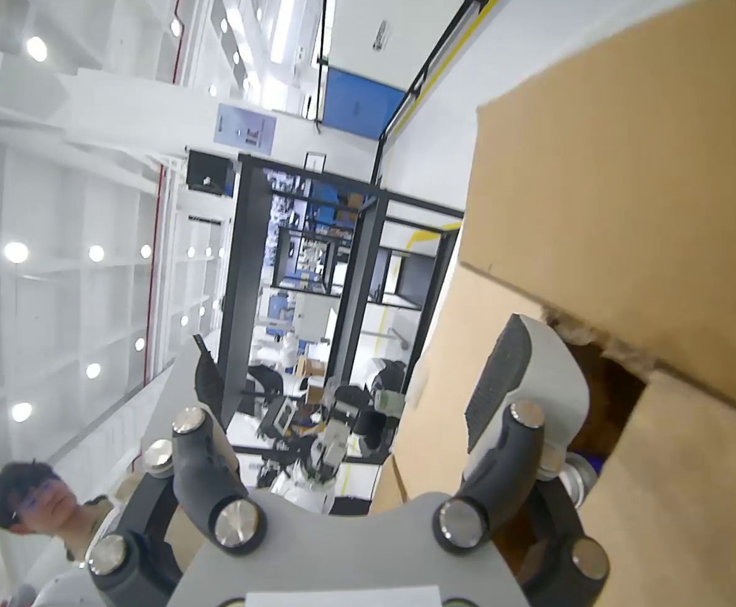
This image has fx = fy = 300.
Operator: Which one is more distant from the lens: the spot at pixel 692,406 or the box at 629,225?
Robot: The box at 629,225.
Operator: Which one is more distant from the lens: the spot at pixel 511,226 or the spot at pixel 669,584?
Robot: The spot at pixel 511,226.
Operator: Which one is more distant from the lens: the spot at pixel 445,410 or the spot at pixel 657,165?
Robot: The spot at pixel 445,410.
Operator: Which one is more distant from the lens: the spot at pixel 564,365 or the spot at pixel 285,413?
Robot: The spot at pixel 285,413.
Operator: What distance separates the spot at pixel 511,226 from the box at 629,225? Round it.
Robot: 8 centimetres.
